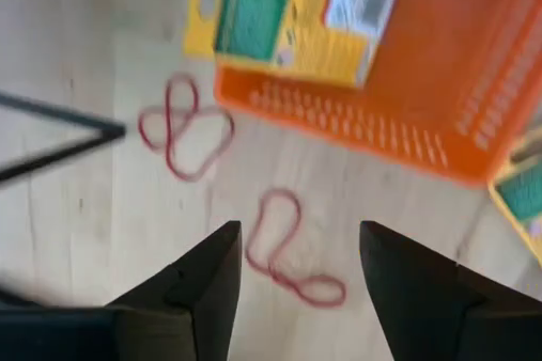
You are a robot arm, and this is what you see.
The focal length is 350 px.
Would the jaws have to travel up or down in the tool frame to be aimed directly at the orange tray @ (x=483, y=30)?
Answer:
Shift up.
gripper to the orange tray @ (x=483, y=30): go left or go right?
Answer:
That's right.
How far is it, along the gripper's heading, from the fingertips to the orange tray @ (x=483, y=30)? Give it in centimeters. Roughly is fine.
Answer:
12 cm forward.
